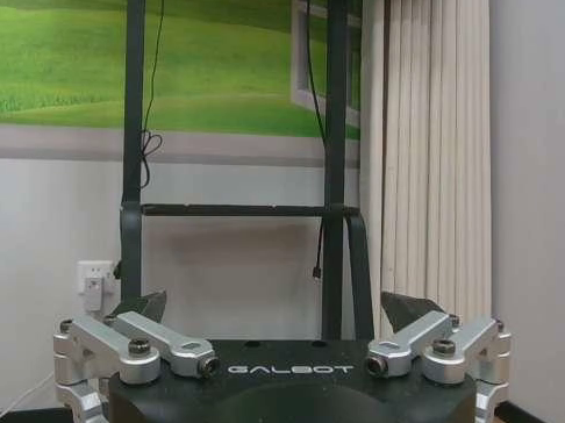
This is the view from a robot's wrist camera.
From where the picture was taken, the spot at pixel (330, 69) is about 1197 mm away.
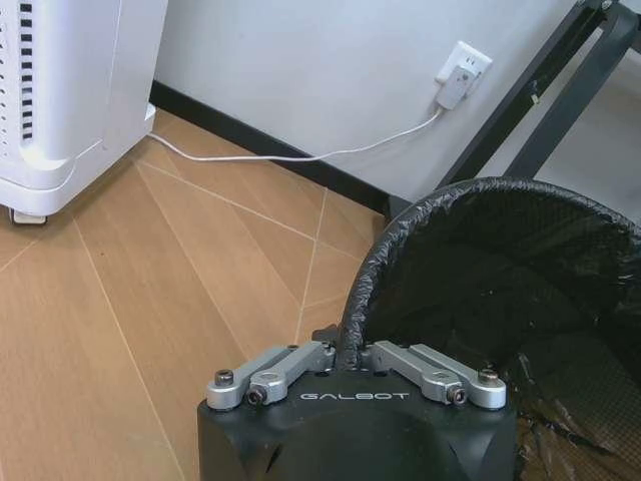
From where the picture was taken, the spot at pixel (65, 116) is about 457 mm away.
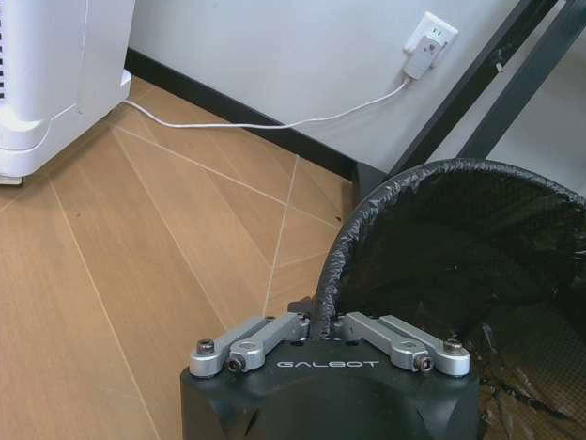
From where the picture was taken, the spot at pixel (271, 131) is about 971 mm away.
